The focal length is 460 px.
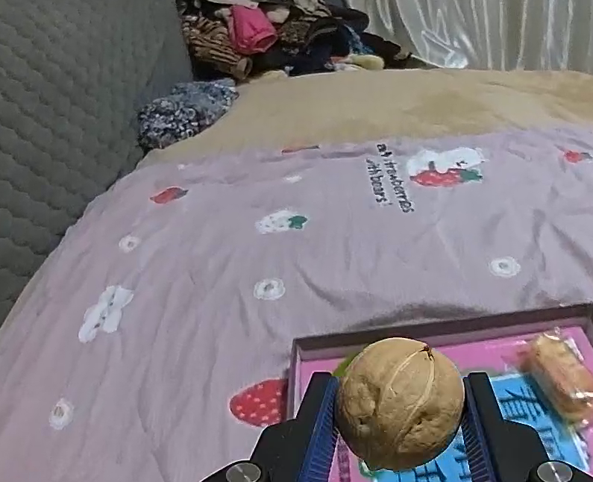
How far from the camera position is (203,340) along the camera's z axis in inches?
18.88

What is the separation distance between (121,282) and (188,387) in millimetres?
218

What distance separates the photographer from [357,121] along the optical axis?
1.037 metres

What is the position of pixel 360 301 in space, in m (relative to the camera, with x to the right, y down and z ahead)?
(0.068, 0.064, 0.484)

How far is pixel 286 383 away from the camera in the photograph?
1.381 ft

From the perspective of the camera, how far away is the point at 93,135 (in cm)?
96.0

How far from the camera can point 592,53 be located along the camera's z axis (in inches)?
88.57

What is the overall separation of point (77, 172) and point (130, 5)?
0.613 metres

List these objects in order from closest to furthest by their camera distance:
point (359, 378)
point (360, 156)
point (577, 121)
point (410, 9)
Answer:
point (359, 378), point (360, 156), point (577, 121), point (410, 9)

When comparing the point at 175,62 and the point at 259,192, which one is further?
the point at 175,62

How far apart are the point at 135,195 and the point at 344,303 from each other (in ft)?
1.610

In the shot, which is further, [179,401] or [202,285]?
[202,285]

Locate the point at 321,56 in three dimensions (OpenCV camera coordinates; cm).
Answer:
(7.4, -73.2, 173.6)

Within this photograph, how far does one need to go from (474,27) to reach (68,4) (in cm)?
207.7

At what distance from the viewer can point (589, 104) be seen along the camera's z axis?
1.029 metres

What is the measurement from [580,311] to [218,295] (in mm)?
399

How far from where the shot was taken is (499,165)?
726 mm

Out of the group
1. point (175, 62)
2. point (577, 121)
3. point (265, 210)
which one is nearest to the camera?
point (265, 210)

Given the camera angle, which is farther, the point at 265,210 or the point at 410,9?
the point at 410,9

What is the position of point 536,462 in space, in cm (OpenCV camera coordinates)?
(4.5, 4.4, 7.3)

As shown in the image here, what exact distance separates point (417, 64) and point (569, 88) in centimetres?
100.2

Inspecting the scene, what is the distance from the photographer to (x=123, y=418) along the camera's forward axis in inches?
15.85

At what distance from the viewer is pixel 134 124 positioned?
1.142m
